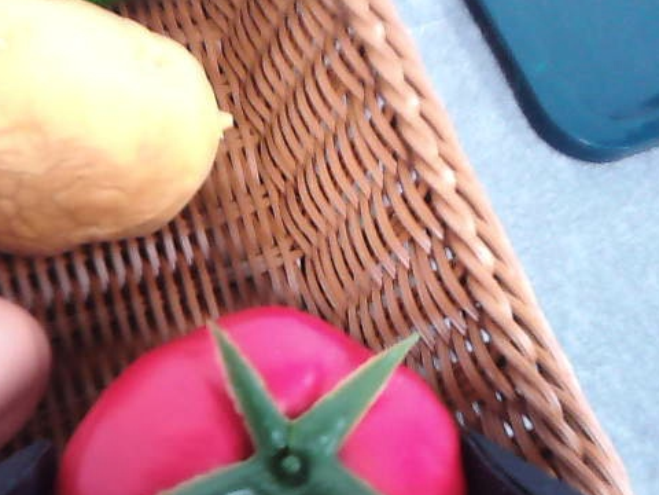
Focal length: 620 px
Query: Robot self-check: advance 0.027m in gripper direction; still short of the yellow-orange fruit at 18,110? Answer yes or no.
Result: yes
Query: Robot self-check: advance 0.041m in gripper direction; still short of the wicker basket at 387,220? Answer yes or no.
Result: yes
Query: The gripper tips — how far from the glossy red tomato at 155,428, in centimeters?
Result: 2.7cm
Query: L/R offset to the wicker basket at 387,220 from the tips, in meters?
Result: right 0.032m
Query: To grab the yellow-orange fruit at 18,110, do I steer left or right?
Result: left
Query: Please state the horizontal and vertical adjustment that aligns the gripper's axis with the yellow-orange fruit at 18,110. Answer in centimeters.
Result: left 5.4cm, then up 6.2cm
